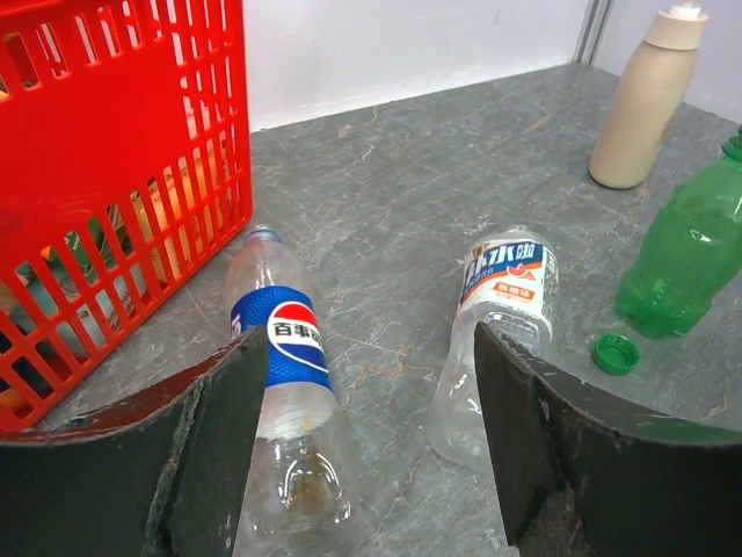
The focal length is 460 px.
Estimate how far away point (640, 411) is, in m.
0.085
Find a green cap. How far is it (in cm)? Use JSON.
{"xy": [617, 354], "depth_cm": 32.9}
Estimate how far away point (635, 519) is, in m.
0.061
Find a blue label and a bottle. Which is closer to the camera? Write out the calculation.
Blue label: pixel (279, 308), depth ~ 28.5 cm
Bottle: pixel (657, 74), depth ~ 41.7 cm
Depths: 28.5 < 41.7
Answer: blue label
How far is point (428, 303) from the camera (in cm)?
36.8
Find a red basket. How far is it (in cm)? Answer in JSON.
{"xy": [124, 147], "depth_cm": 26.6}
